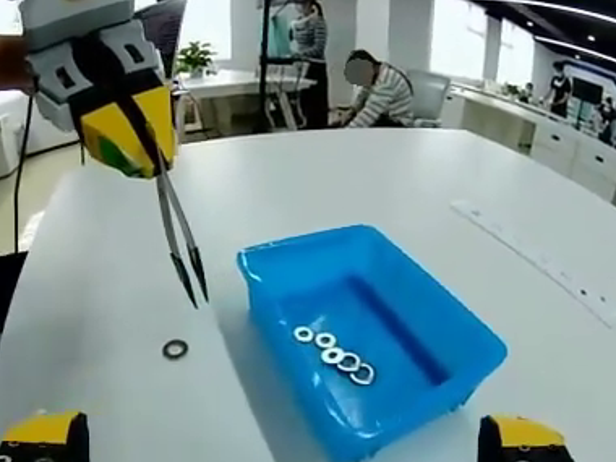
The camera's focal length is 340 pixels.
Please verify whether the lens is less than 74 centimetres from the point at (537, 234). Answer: yes
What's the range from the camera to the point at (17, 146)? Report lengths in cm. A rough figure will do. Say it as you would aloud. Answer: two hundred ninety-one centimetres
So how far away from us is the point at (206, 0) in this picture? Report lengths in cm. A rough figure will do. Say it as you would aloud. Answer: three hundred thirty-nine centimetres
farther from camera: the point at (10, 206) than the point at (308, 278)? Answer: yes
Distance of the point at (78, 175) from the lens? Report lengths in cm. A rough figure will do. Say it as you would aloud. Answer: fifty-five centimetres
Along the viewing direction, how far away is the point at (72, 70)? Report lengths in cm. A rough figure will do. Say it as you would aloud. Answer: fifteen centimetres
